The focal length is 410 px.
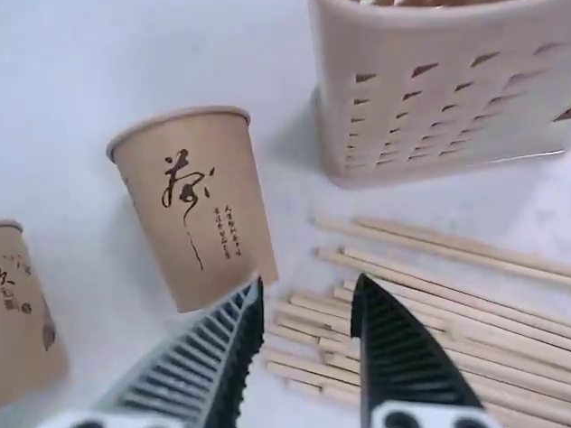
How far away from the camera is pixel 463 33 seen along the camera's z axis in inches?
3.78

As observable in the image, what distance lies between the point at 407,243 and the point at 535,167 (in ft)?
0.269

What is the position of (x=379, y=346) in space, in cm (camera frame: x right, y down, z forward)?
(2.2, 3.2, 9.8)

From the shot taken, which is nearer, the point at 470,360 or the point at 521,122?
the point at 521,122

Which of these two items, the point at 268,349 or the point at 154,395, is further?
the point at 268,349

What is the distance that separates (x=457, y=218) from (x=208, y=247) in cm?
14.0

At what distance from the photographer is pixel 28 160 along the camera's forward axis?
264 millimetres

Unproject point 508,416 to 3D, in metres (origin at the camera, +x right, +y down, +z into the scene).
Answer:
(0.114, 0.104, 0.210)

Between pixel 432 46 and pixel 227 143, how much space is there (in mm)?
102

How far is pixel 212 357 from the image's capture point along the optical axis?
0.096 meters

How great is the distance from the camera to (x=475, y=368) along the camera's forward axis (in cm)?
21.5

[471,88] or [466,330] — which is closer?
[471,88]

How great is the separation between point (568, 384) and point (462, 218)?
99mm

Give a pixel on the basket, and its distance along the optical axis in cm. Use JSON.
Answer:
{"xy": [439, 88], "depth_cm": 12.4}

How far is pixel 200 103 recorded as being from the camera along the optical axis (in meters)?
0.256

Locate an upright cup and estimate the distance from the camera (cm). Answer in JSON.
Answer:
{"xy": [191, 209], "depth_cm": 17.6}

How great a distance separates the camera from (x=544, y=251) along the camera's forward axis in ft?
0.725

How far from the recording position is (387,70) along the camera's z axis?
109mm

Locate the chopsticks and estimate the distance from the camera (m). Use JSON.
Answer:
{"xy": [429, 295], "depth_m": 0.224}

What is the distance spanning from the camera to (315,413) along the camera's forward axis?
0.222 meters
